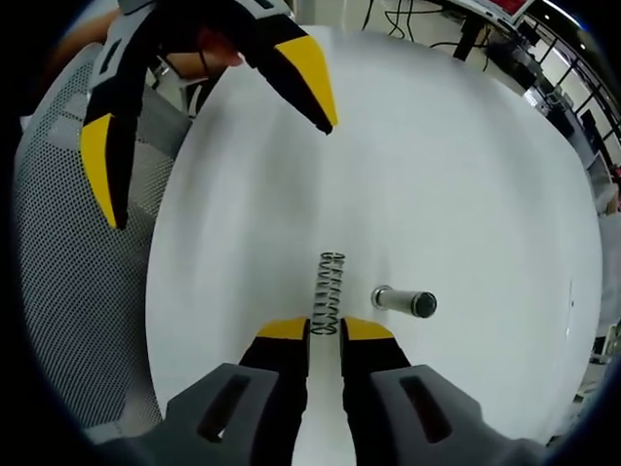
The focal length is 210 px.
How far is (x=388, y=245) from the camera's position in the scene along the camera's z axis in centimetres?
13.3

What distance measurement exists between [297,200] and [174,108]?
0.171 metres

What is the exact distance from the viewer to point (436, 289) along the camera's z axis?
0.406 feet

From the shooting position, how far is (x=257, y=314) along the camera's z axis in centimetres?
12.4

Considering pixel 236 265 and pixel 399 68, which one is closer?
pixel 236 265

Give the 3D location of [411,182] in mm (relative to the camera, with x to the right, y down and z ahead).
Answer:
(79, -39, 145)

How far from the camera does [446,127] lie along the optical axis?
0.163 metres

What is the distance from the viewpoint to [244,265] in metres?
0.132

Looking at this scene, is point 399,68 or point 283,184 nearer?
point 283,184

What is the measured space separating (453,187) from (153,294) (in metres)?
0.268

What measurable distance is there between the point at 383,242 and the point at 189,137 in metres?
0.201

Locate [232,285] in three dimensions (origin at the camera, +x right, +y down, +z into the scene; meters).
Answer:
(-0.052, 0.035, 0.129)

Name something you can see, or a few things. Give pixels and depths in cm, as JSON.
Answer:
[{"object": "bare upright metal pin", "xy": [407, 302], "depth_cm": 7.6}, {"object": "loose spring", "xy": [329, 286], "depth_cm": 12.5}]

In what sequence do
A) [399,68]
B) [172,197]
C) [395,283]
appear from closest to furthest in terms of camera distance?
[395,283]
[172,197]
[399,68]

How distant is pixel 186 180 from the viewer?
0.152 meters

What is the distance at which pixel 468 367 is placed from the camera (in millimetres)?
104

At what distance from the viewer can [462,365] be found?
0.346 ft

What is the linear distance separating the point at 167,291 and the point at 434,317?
0.200 meters
